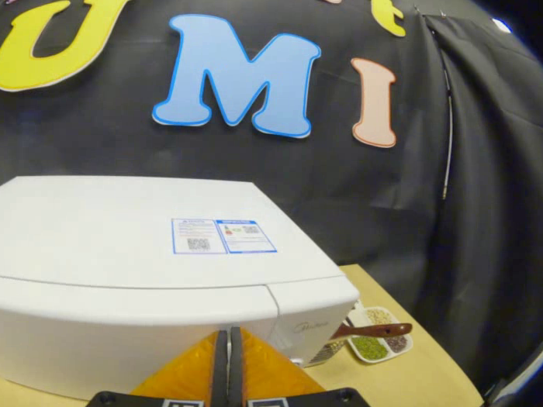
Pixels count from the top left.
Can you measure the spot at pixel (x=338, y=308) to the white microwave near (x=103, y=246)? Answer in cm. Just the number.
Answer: 19.5
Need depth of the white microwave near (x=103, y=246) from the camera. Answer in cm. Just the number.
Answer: 15.9
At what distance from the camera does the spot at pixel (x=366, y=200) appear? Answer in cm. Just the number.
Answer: 69.4
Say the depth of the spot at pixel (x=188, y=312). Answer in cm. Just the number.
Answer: 12.8
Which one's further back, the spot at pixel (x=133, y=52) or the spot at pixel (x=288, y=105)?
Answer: spot at pixel (x=288, y=105)
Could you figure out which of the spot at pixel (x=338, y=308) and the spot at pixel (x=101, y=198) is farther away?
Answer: spot at pixel (x=101, y=198)
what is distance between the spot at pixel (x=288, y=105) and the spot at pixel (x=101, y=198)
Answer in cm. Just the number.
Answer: 45.9
